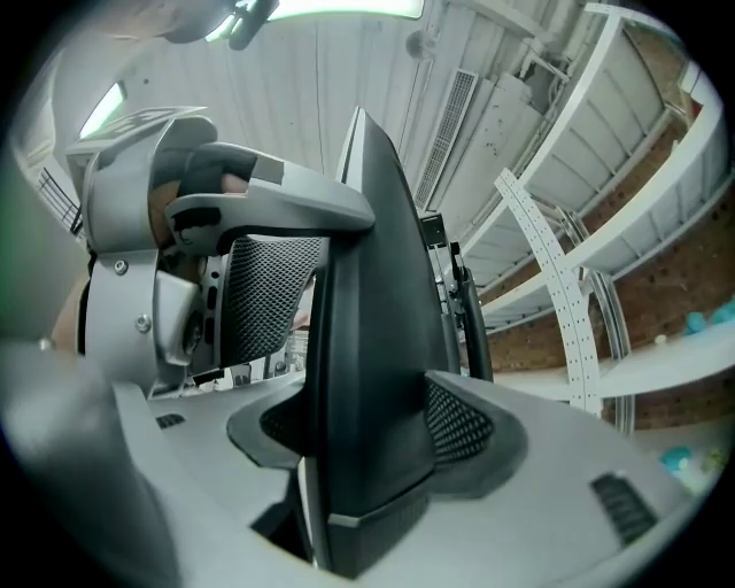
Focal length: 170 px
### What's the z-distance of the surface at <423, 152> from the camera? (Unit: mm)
I'd say 1329 millimeters.

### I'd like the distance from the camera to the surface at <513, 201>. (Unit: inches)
24.0 inches or so.

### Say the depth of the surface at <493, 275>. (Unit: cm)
Roughly 135.0 centimeters.

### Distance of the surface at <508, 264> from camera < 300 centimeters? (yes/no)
Yes

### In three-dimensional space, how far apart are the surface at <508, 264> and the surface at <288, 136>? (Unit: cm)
About 218.9 centimeters, straight-line.

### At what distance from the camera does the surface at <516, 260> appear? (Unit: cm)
Approximately 111.7 centimeters.

